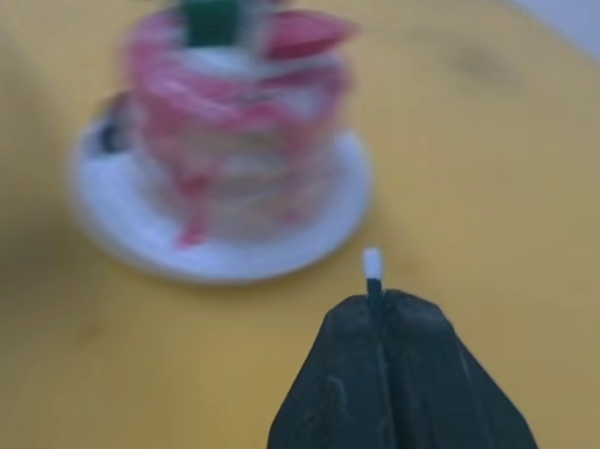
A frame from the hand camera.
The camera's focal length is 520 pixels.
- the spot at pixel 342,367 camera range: 2.7 in.
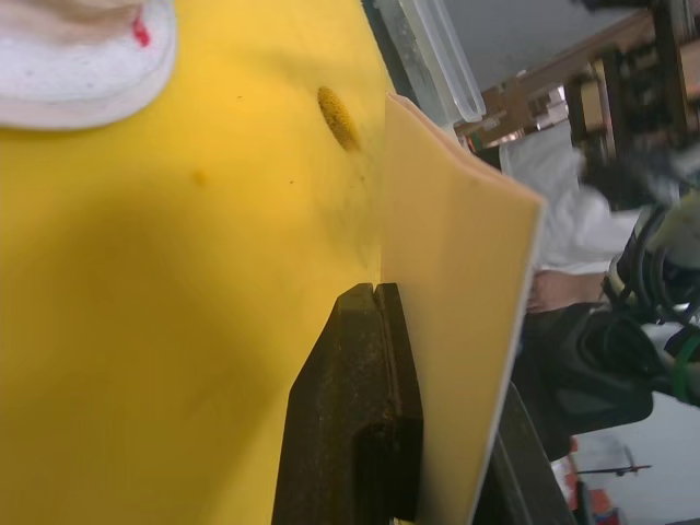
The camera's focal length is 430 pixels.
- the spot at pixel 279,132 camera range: 7.5 in.
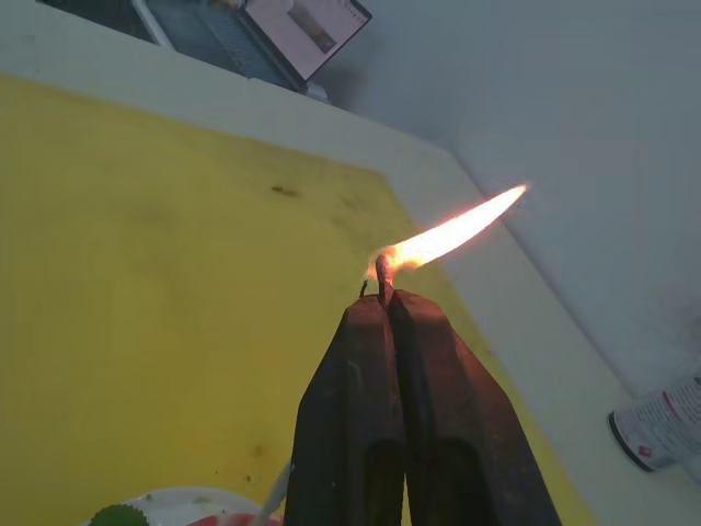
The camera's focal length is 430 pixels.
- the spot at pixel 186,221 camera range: 11.6 in.
